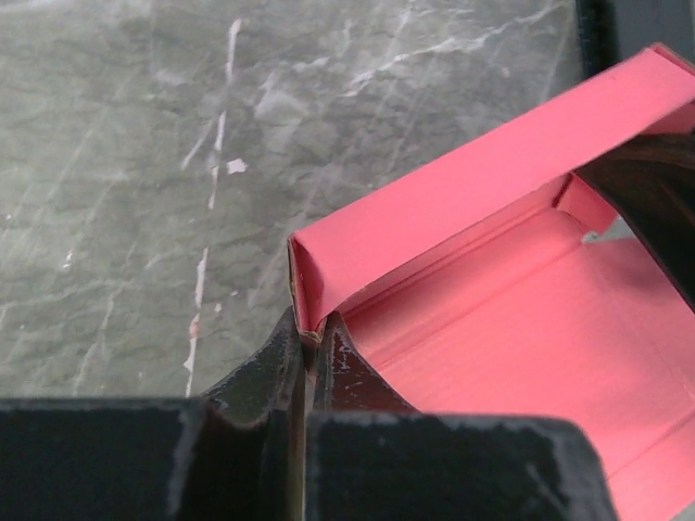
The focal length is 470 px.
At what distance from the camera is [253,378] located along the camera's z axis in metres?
0.089

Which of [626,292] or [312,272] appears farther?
[626,292]

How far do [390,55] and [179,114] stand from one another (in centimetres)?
11.3

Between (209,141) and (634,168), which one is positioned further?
(209,141)

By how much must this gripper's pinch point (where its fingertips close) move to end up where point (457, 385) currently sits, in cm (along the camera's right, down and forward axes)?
(5.2, 3.1, 3.5)

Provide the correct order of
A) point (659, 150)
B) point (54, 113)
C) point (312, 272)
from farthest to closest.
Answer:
point (54, 113) > point (659, 150) > point (312, 272)

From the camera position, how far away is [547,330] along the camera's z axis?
0.627ft

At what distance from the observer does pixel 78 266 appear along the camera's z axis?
0.170 meters

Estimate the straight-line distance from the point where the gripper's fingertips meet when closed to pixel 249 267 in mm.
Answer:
65

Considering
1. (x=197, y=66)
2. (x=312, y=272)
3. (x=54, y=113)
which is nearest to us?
(x=312, y=272)

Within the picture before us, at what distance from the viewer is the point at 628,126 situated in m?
0.129

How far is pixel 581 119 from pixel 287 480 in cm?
12.2

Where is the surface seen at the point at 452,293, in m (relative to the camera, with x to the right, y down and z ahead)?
(0.043, 0.014, 0.193)

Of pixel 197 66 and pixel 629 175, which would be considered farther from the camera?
pixel 197 66

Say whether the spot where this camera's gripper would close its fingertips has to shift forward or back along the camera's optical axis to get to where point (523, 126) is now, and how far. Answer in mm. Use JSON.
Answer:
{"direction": "back", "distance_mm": 19}

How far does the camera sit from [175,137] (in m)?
0.187

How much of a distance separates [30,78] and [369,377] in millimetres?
162

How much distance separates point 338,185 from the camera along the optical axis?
0.736ft

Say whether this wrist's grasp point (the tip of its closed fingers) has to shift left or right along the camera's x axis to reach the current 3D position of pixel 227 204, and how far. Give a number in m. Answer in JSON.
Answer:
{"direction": "left", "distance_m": 0.042}

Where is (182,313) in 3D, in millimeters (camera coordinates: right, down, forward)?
(-67, 21, 189)

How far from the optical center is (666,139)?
0.475 ft

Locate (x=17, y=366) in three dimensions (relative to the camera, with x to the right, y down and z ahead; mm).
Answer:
(-116, 37, 161)

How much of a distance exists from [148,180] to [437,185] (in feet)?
0.389

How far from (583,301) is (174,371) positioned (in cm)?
17.0

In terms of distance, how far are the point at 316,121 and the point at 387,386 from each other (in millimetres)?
161

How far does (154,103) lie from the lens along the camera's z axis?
0.601 ft

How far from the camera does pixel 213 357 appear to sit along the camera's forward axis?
0.195m
